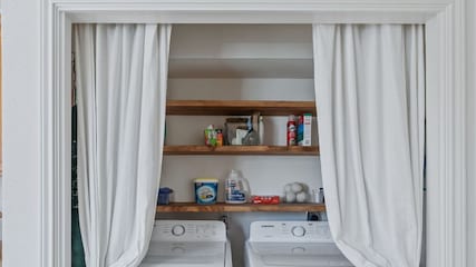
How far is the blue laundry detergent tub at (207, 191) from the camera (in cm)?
232.0
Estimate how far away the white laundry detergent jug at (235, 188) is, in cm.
235.9
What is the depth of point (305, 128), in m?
2.23
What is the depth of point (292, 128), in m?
2.30
